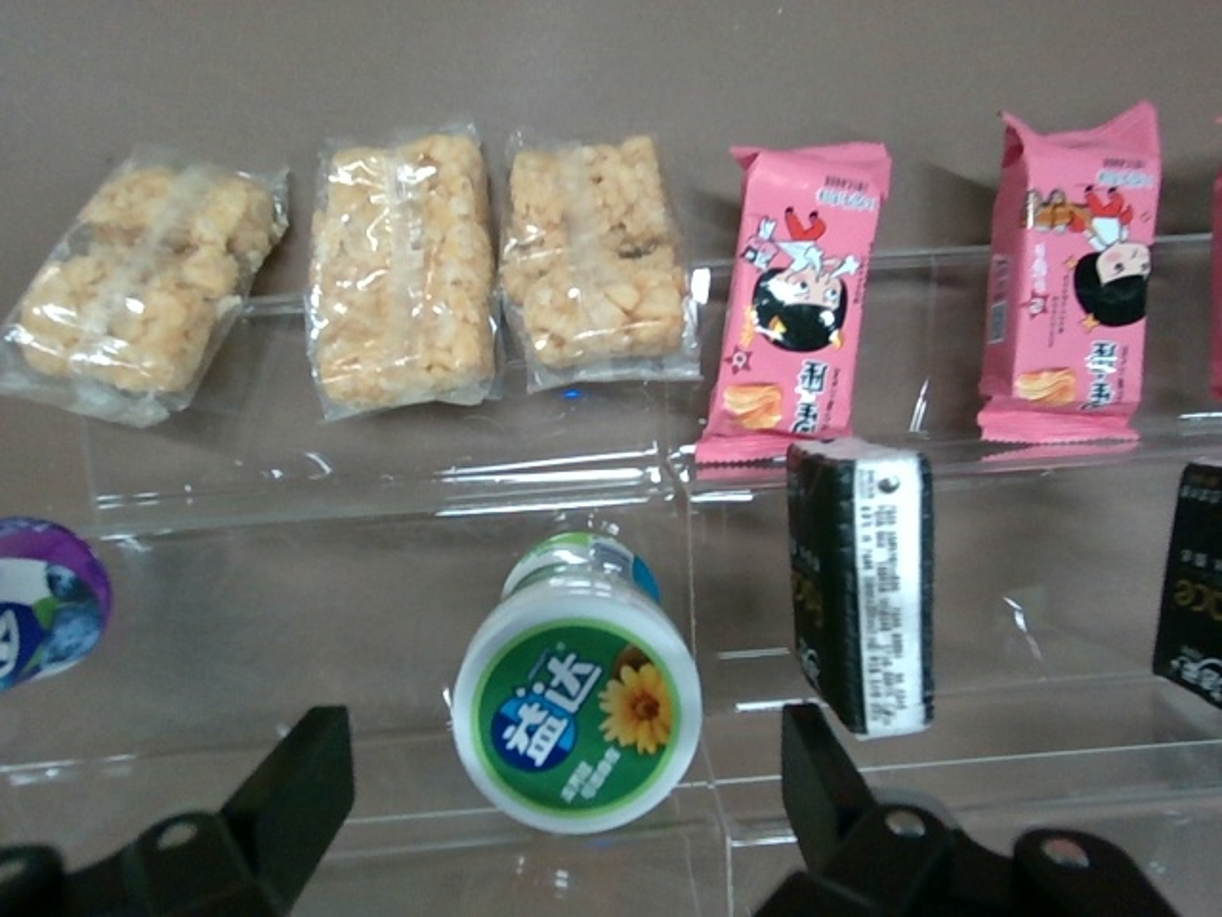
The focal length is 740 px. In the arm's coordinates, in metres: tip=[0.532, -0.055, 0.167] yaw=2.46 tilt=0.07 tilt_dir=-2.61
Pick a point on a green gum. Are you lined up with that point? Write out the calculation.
Green gum: pixel (575, 709)
Where the gripper would land: (573, 707)
Gap right in the image ≈ 0.000 m
Gap up in the image ≈ 0.000 m
Image right, in the arm's axes = (cos(yaw), sin(yaw)) = (cos(2.46), sin(2.46)) = (-0.777, 0.630)
Image up, in the arm's axes = (-sin(yaw), cos(yaw)) = (-0.630, -0.777)
Move = gap right · image right + gap up · image up = 0.000 · (-0.777, 0.630) + 0.000 · (-0.630, -0.777) = (0.000, 0.000) m
Target = tip + move = (0.532, -0.055) + (0.000, 0.000) = (0.532, -0.055) m
Distance to move = √(0.000² + 0.000²) = 0.000 m
Lined up (within 0.02 m)? 0.000 < 0.02, so yes
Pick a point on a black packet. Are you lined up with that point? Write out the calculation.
Black packet: pixel (863, 583)
Where the gripper would land: (573, 707)
Gap right in the image ≈ 0.072 m
Gap up in the image ≈ 0.019 m
Image right, in the arm's axes = (cos(yaw), sin(yaw)) = (cos(2.46), sin(2.46)) = (-0.777, 0.630)
Image up, in the arm's axes = (-sin(yaw), cos(yaw)) = (-0.630, -0.777)
Move = gap right · image right + gap up · image up = 0.072 · (-0.777, 0.630) + 0.019 · (-0.630, -0.777) = (-0.068, 0.031) m
Target = tip + move = (0.532, -0.055) + (-0.068, 0.031) = (0.464, -0.024) m
Distance to move = √((-0.068)² + 0.031²) = 0.075 m
Lined up (within 0.02 m)? 0.075 ≥ 0.02, so no
